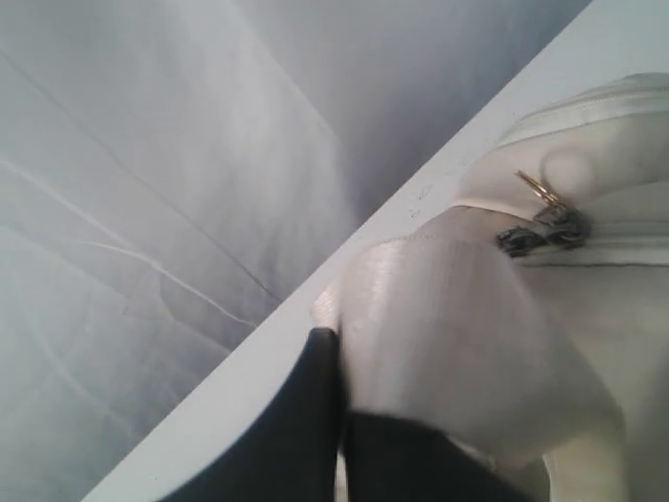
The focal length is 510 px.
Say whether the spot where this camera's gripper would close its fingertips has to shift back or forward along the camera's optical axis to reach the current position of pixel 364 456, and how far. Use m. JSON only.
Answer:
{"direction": "back", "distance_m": 0.051}

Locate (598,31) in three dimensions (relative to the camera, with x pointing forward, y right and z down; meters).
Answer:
(0.541, 0.276, -0.204)

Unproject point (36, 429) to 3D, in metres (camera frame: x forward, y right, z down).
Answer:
(0.518, -0.296, 0.201)

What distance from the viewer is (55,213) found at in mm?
432

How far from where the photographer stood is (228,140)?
481 mm

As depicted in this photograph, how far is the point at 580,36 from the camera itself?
553 mm

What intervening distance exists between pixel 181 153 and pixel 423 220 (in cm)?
23.2

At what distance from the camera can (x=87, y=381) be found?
52.9 centimetres

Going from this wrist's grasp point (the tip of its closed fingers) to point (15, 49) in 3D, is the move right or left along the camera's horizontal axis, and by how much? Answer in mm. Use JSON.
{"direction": "left", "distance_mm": 217}

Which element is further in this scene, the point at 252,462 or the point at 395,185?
the point at 395,185

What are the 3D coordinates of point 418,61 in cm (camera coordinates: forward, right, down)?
(54.4, 9.0, -17.5)

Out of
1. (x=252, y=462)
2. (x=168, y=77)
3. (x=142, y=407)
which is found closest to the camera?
(x=252, y=462)

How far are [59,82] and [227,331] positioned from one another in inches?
12.56

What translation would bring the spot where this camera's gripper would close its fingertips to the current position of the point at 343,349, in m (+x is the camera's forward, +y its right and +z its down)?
(-0.017, 0.000, -0.008)

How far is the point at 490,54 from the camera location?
0.59m

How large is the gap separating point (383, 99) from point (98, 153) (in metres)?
0.28

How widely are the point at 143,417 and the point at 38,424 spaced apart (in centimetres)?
10.8

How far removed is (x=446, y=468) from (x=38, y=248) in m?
0.46

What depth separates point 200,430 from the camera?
47.2 centimetres

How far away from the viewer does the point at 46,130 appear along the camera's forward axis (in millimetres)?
392

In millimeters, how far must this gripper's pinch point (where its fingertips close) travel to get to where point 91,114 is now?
363

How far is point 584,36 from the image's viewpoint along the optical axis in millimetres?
548

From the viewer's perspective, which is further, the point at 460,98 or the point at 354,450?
the point at 460,98

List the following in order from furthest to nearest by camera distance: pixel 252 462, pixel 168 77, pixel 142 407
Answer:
1. pixel 142 407
2. pixel 168 77
3. pixel 252 462

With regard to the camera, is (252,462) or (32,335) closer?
(252,462)

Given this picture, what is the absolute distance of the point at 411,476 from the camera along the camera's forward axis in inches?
2.52

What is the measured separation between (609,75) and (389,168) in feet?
0.77
